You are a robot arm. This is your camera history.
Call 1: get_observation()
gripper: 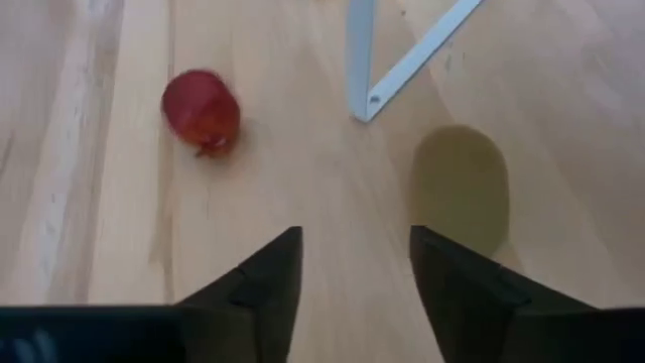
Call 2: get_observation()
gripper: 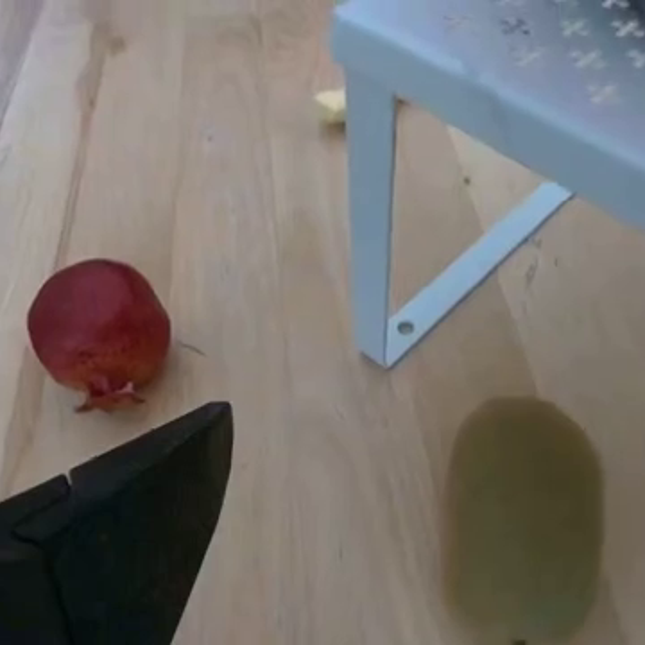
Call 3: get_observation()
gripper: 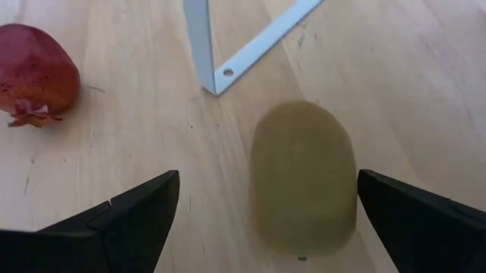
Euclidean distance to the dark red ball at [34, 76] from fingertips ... 126mm
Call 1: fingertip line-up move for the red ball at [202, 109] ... left 81mm; up 30mm
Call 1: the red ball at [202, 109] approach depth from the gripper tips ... 93mm
